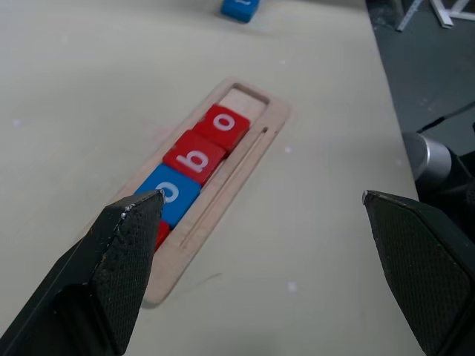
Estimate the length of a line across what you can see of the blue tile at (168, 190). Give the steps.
Physical size: about 3.1 cm
Edges: (150, 175), (188, 208)
Apparent size = sqrt((188 - 150)^2 + (208 - 175)^2) = 50 px
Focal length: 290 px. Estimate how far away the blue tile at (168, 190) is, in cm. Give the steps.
Distance = focal length * physical size / apparent size = 290 * 3.1 / 50 = 18.0 cm
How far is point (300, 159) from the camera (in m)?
0.206
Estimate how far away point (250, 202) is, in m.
0.185
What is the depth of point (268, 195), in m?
0.189
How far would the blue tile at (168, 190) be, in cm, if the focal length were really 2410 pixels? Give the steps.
Distance = focal length * physical size / apparent size = 2410 * 3.1 / 50 = 149.4 cm
